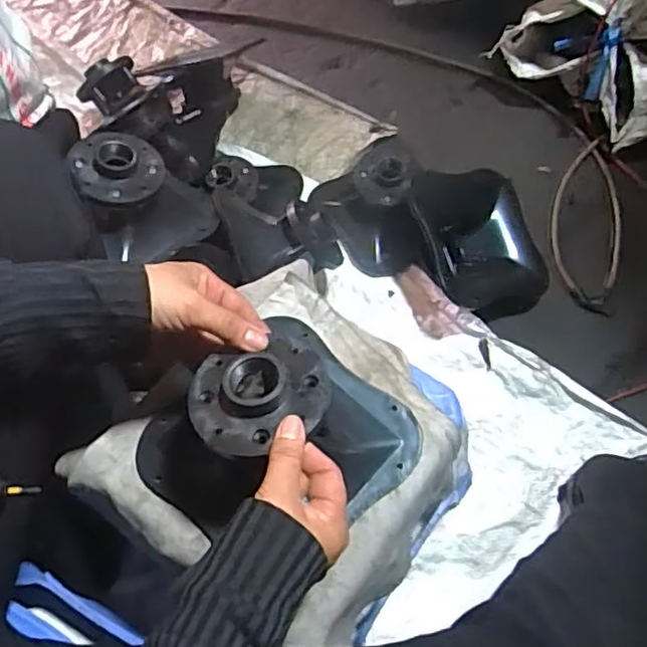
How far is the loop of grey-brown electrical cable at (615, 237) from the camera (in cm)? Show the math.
Endpoints: (594, 139), (593, 313)
Actual span ≈ 24.4 cm
Span in pixels = √((594 - 593)² + (313 - 139)²) = 174 px
Focal length ≈ 640 px
Distance = focal length × actual span / span in pixels = 640 × 24.4 / 174 = 89.7 cm
